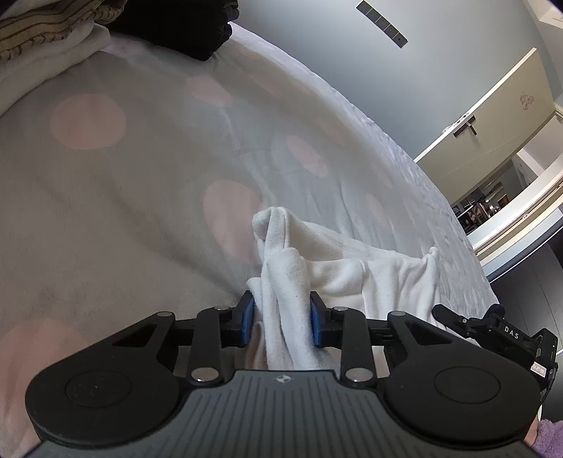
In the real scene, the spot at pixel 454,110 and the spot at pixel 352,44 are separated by 97 cm, point to point.
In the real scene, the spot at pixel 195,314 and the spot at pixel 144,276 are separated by 3 cm, point to point.
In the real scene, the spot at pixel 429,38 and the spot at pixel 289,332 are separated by 217 cm, point to point.
